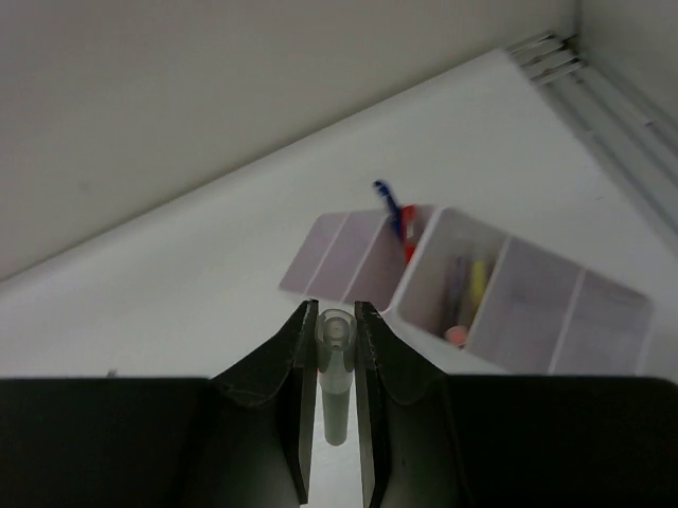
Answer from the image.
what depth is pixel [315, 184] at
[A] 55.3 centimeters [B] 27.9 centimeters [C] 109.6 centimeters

[A] 55.3 centimeters

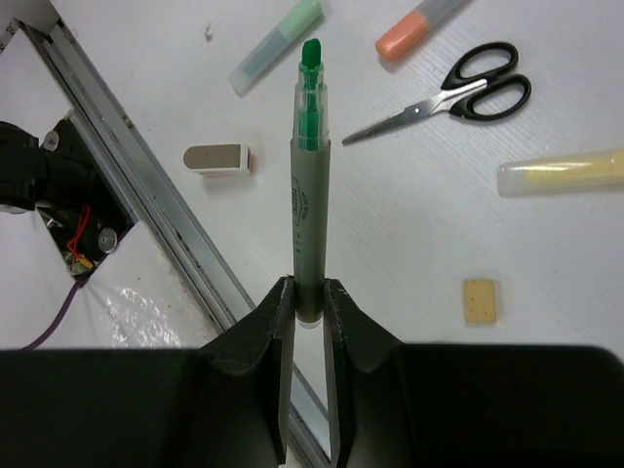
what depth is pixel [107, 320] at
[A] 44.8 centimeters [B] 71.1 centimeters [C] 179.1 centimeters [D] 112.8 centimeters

[A] 44.8 centimeters

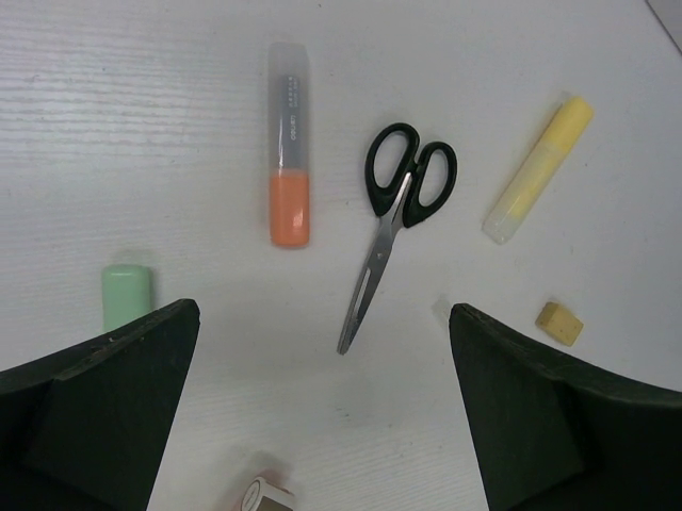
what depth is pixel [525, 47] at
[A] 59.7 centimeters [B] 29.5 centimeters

[B] 29.5 centimeters

